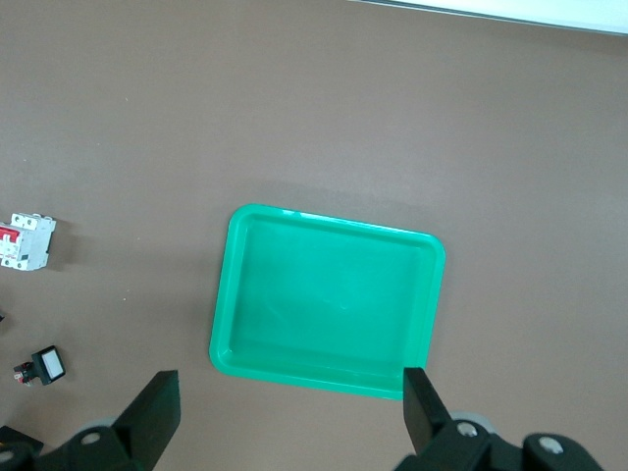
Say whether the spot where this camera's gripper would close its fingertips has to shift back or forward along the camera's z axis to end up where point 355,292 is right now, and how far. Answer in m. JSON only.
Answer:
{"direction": "forward", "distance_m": 0.444}

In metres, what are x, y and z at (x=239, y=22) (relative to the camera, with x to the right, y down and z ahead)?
(-0.117, -0.331, 0.580)

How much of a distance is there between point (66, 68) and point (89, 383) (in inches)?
19.36

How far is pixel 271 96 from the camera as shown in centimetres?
58.7

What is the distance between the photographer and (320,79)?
1.932 ft

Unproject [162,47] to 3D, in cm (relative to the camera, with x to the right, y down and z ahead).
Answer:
(-23.6, -29.1, 57.7)

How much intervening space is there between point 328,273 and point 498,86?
0.403 m

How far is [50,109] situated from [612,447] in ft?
3.486

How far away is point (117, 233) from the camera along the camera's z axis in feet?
1.933

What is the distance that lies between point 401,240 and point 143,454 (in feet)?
1.733

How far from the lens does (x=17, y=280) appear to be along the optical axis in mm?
587

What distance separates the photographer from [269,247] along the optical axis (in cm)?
59.9

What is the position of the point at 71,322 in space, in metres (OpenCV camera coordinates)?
(-0.387, 0.135, 0.593)

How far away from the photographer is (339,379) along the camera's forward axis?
0.592 meters

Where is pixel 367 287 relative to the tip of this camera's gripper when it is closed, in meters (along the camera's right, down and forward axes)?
(0.093, 0.020, 0.445)

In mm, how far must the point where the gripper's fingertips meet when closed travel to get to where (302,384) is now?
453

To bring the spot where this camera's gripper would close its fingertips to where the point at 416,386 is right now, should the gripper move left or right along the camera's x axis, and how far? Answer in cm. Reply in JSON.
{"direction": "right", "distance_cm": 4.5}

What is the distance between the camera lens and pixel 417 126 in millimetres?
598

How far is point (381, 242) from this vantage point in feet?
1.987

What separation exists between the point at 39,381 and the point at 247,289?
1.183ft

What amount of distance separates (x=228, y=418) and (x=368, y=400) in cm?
22.9

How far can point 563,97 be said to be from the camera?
60.4 cm
